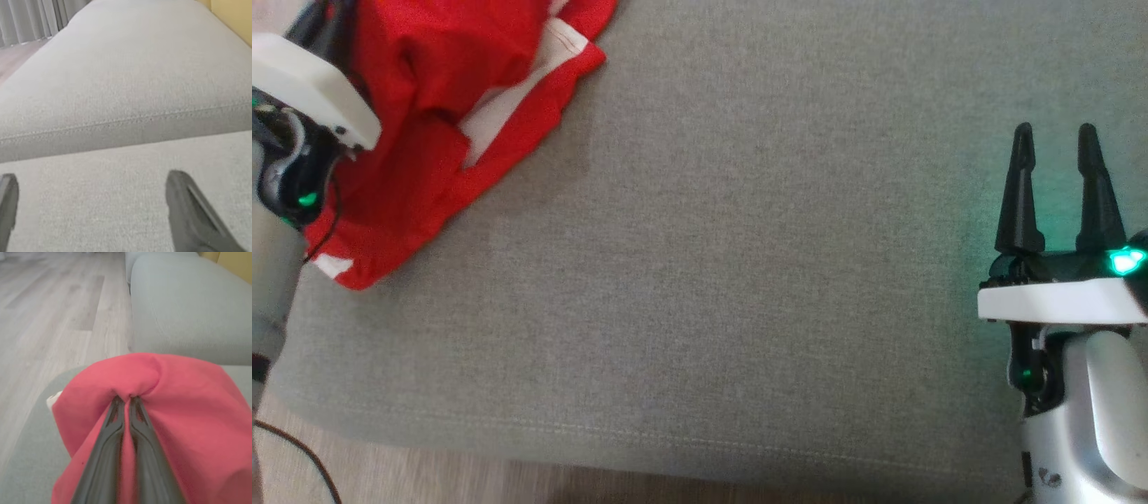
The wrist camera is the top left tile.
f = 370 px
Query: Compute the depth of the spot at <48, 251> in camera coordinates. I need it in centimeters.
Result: ~21.5 cm
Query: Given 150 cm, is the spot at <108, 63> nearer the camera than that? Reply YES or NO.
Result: YES
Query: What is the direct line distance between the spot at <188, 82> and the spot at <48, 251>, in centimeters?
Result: ~39.3 cm
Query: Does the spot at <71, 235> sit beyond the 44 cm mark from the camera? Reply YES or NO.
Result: NO
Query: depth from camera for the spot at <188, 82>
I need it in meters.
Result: ~0.556 m
